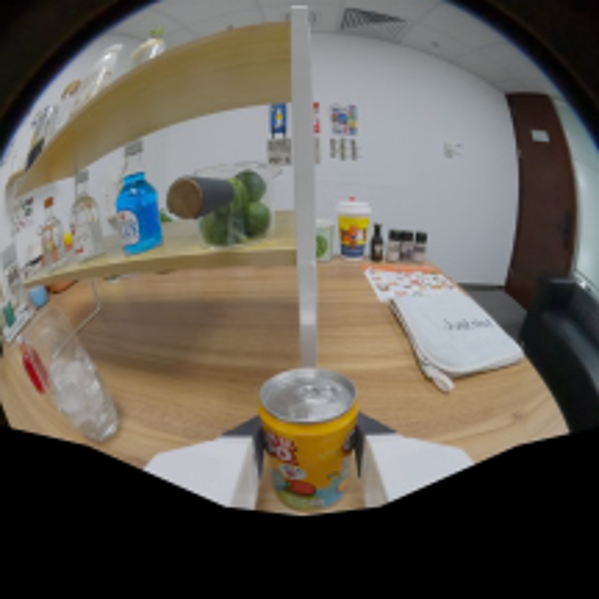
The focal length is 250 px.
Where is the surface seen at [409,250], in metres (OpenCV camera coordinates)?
(0.284, -0.126, 0.577)

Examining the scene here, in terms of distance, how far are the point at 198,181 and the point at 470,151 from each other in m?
2.512

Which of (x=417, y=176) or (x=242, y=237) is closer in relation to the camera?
(x=242, y=237)

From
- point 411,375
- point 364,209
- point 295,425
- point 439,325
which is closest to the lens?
point 295,425

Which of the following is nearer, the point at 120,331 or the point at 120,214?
the point at 120,214

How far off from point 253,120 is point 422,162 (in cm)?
143.7

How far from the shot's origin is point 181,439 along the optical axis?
18.1 cm

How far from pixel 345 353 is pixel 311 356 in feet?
0.423

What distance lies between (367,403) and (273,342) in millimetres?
150

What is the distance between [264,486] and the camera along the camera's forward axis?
0.483 ft

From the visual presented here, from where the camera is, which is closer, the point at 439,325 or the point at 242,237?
the point at 242,237

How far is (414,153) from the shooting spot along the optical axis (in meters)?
1.578

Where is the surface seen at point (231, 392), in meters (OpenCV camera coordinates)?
(-0.073, 0.100, 0.241)

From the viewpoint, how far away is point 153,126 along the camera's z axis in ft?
0.743

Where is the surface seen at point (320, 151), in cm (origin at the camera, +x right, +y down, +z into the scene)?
(15.9, -116.1, 163.6)

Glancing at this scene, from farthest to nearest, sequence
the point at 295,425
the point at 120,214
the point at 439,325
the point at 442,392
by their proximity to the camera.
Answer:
the point at 439,325
the point at 442,392
the point at 120,214
the point at 295,425

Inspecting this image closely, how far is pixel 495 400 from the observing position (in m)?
0.190

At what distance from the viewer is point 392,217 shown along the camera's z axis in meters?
1.855

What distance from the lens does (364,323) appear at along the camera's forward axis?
35.5cm

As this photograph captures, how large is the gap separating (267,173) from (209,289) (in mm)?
375

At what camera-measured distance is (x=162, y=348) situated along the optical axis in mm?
306

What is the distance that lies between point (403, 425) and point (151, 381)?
0.288 meters

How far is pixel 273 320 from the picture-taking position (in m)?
0.370
